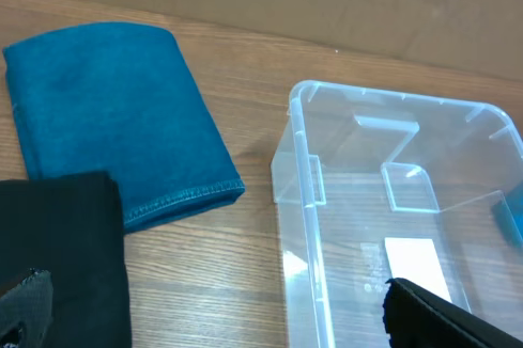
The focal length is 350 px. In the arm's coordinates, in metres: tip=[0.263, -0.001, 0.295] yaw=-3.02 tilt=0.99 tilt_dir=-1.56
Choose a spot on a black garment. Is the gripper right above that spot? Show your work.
Black garment: pixel (47, 226)
Spot straight below the gripper: (161, 345)
Gap right in the picture ≈ -0.116 m
Gap up in the picture ≈ 0.094 m
Picture right, in the arm's axes = (cos(yaw), sin(yaw)) = (cos(-3.02), sin(-3.02)) = (-0.993, -0.121)
Picture up, in the arm's axes = (-sin(yaw), cos(yaw)) = (0.121, -0.993)
Move = gap right × picture right + gap up × picture up = -0.116 × (-0.993, -0.121) + 0.094 × (0.121, -0.993) = (0.127, -0.079) m
New position = tip + move = (0.263, -0.001) + (0.127, -0.079) = (0.390, -0.080) m
Length of the move = √(0.127² + (-0.079)²) = 0.150 m
Lined up (within 0.02 m)? 0.150 ≥ 0.02, so no
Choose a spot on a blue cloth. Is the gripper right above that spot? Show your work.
Blue cloth: pixel (111, 114)
Spot straight below the gripper: (161, 345)
Gap right in the picture ≈ -0.083 m
Gap up in the picture ≈ 0.246 m
Picture right, in the arm's axes = (cos(yaw), sin(yaw)) = (cos(-3.02), sin(-3.02)) = (-0.993, -0.121)
Picture up, in the arm's axes = (-sin(yaw), cos(yaw)) = (0.121, -0.993)
Move = gap right × picture right + gap up × picture up = -0.083 × (-0.993, -0.121) + 0.246 × (0.121, -0.993) = (0.112, -0.234) m
New position = tip + move = (0.263, -0.001) + (0.112, -0.234) = (0.375, -0.235) m
Length of the move = √(0.112² + (-0.234)²) = 0.259 m
Lined up (within 0.02 m)? 0.259 ≥ 0.02, so no
